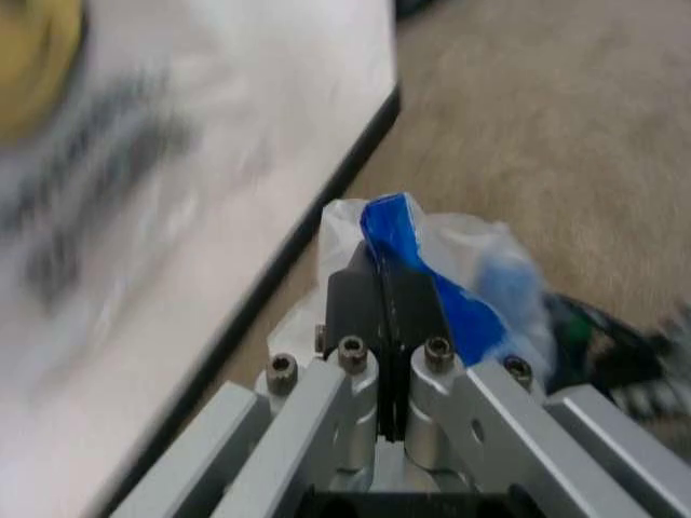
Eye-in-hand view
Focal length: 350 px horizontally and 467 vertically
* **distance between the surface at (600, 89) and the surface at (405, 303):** 33.5 inches.
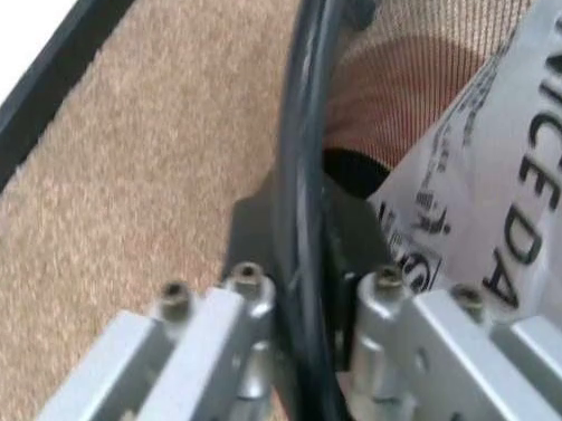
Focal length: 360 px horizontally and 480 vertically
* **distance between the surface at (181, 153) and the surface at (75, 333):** 5.9 inches.
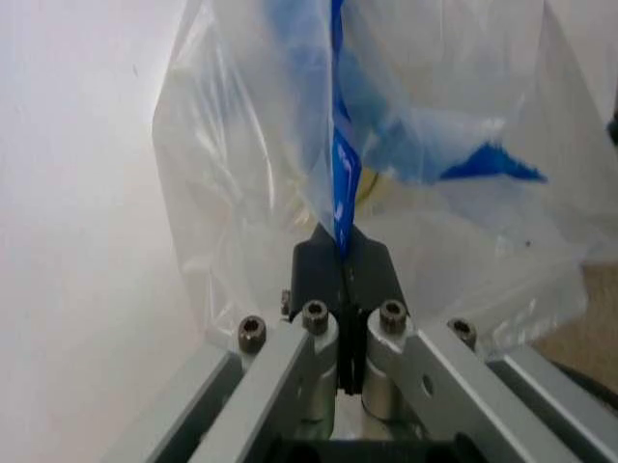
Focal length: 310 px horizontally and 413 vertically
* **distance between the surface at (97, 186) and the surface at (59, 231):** 2.1 inches.
